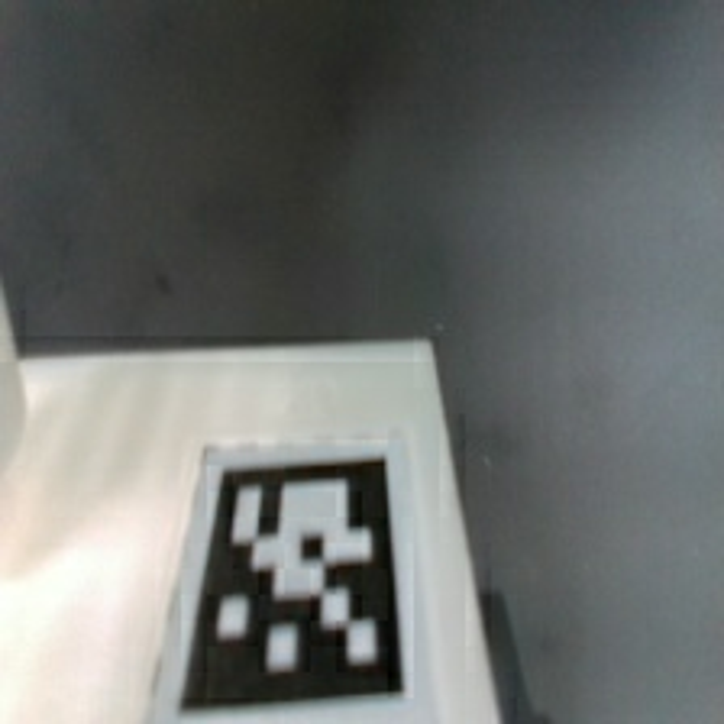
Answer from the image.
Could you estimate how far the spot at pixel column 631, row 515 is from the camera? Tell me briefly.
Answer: Looking through the camera, the spot at pixel column 631, row 515 is about 14.7 centimeters away.
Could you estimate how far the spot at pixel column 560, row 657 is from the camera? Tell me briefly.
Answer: Looking through the camera, the spot at pixel column 560, row 657 is about 16.7 centimeters away.
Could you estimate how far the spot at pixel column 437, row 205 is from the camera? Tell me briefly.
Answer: Looking through the camera, the spot at pixel column 437, row 205 is about 13.1 centimeters away.
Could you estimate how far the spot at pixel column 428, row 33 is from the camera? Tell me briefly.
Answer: Looking through the camera, the spot at pixel column 428, row 33 is about 12.0 centimeters away.
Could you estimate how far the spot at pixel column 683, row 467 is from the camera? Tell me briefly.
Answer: Looking through the camera, the spot at pixel column 683, row 467 is about 13.9 centimeters away.
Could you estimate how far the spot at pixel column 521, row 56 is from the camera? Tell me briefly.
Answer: Looking through the camera, the spot at pixel column 521, row 56 is about 11.7 centimeters away.
